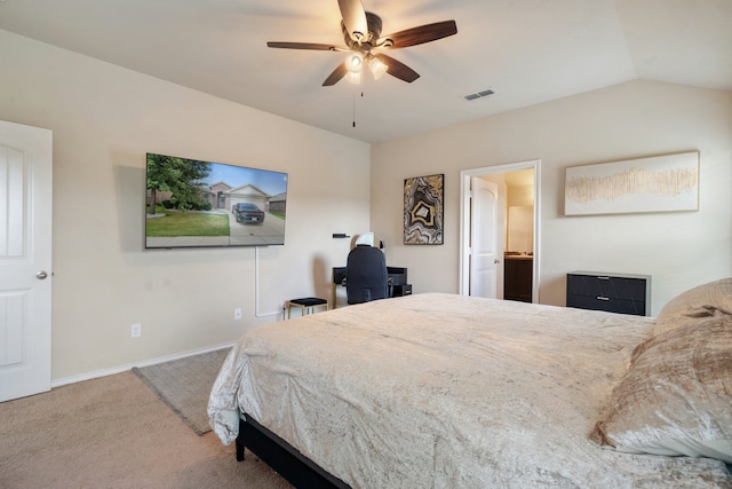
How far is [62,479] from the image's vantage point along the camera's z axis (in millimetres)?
1730

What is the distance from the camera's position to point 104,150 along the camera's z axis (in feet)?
9.84

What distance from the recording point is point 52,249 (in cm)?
273

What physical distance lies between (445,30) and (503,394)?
1930 mm

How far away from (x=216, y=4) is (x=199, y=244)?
2.10 m

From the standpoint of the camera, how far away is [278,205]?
13.3 feet

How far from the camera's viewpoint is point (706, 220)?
9.50 ft

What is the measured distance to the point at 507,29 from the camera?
2430 millimetres

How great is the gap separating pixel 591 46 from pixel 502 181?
2.81 m

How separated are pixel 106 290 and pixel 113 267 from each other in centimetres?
20

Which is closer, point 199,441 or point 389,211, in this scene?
point 199,441

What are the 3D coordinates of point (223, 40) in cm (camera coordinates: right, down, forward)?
(-107, -153, 262)

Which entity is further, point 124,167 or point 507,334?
point 124,167

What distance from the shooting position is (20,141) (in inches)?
98.8

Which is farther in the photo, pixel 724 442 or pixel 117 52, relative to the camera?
pixel 117 52

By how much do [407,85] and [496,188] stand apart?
2437 millimetres

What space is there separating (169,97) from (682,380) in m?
4.05

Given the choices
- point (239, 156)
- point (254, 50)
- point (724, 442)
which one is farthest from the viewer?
point (239, 156)

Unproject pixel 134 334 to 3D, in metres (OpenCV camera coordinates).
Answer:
(-2.12, 0.83, 3.18)

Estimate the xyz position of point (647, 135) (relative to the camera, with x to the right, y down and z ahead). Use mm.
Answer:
(2548, -982, 3145)

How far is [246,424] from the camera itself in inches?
68.1

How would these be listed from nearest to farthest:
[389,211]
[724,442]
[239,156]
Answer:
[724,442] → [239,156] → [389,211]

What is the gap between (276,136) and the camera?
4.24 metres
